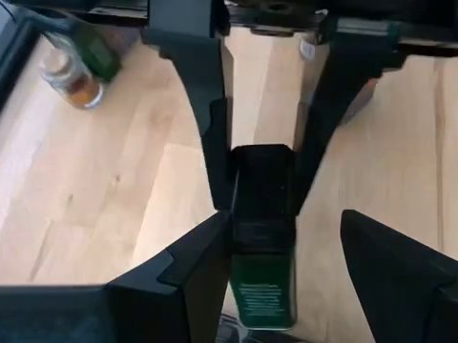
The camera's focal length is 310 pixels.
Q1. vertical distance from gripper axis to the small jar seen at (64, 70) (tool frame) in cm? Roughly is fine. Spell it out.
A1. up by five centimetres

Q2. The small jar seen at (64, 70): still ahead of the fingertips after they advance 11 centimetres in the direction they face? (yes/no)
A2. yes

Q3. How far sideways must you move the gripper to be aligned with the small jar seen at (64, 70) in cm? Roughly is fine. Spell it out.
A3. left by twenty centimetres

